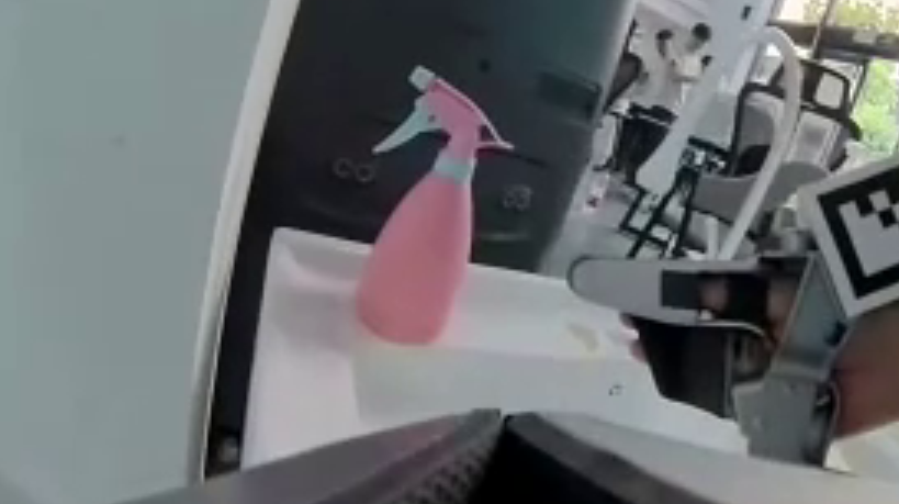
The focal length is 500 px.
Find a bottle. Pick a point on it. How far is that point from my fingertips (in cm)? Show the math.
Where the fingertips would meet: pixel (539, 410), depth ~ 11.0 cm
Bottle: pixel (416, 228), depth ~ 38.0 cm
Forward = object depth - fingertip depth = 38.0 - 11.0 = 27.0 cm
Right of the fingertips ~ -7.6 cm
Down from the fingertips ~ -1.7 cm
Distance = sqrt(forward**2 + right**2 + down**2) = sqrt(27.0**2 + (-7.6)**2 + (-1.7)**2) = 28.1 cm
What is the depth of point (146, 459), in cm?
24.6
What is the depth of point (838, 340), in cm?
19.9
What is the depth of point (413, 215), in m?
0.381
